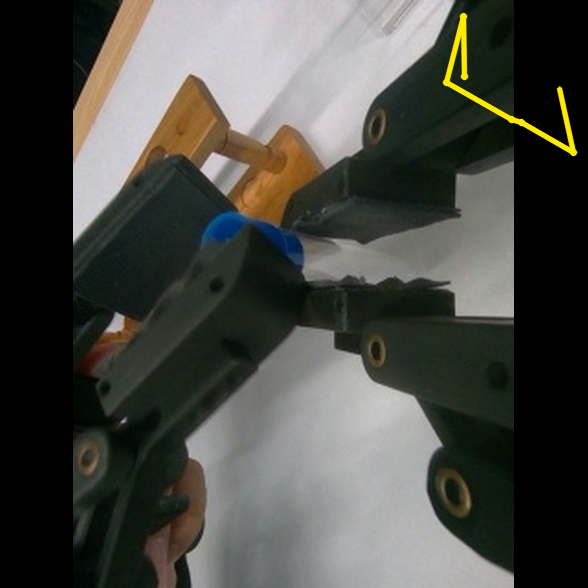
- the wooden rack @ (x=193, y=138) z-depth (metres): 0.191
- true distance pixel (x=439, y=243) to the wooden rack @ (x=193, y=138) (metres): 0.131
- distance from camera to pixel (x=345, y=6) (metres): 0.240
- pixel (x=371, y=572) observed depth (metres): 0.222
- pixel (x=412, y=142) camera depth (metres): 0.062
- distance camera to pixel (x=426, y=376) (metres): 0.058
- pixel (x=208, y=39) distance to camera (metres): 0.319
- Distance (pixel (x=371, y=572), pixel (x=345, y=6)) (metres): 0.330
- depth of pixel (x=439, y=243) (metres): 0.202
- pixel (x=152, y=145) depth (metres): 0.212
